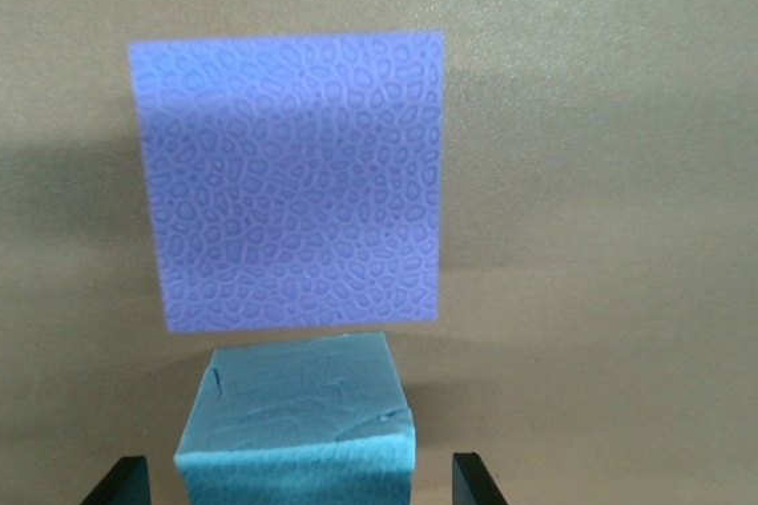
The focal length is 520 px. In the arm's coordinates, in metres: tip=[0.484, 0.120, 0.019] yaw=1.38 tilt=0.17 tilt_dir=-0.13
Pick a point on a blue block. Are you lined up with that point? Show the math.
Blue block: pixel (295, 457)
Going straight down, the gripper lands at: (301, 467)
Error right in the image ≈ 0.001 m
Error up in the image ≈ 0.029 m
Image right, in the arm's axes = (cos(yaw), sin(yaw)) = (cos(1.38), sin(1.38)) = (0.190, 0.982)
Image up, in the arm's axes = (-sin(yaw), cos(yaw)) = (-0.982, 0.190)
Move = error right × image right + error up × image up = 0.001 × (0.190, 0.982) + 0.029 × (-0.982, 0.190) = (-0.028, 0.006) m
New position = tip + move = (0.484, 0.120) + (-0.028, 0.006) = (0.456, 0.126) m
Length of the move = √((-0.028)² + 0.006²) = 0.029 m
Lined up (within 0.02 m)? 0.029 ≥ 0.02, so no
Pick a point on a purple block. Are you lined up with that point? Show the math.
Purple block: pixel (293, 148)
Going straight down, the gripper lands at: (301, 467)
Error right in the image ≈ -0.001 m
Error up in the image ≈ 0.099 m
Image right, in the arm's axes = (cos(yaw), sin(yaw)) = (cos(1.38), sin(1.38)) = (0.190, 0.982)
Image up, in the arm's axes = (-sin(yaw), cos(yaw)) = (-0.982, 0.190)
Move = error right × image right + error up × image up = -0.001 × (0.190, 0.982) + 0.099 × (-0.982, 0.190) = (-0.097, 0.018) m
New position = tip + move = (0.484, 0.120) + (-0.097, 0.018) = (0.387, 0.138) m
Length of the move = √((-0.097)² + 0.018²) = 0.099 m
Lined up (within 0.02 m)? 0.099 ≥ 0.02, so no
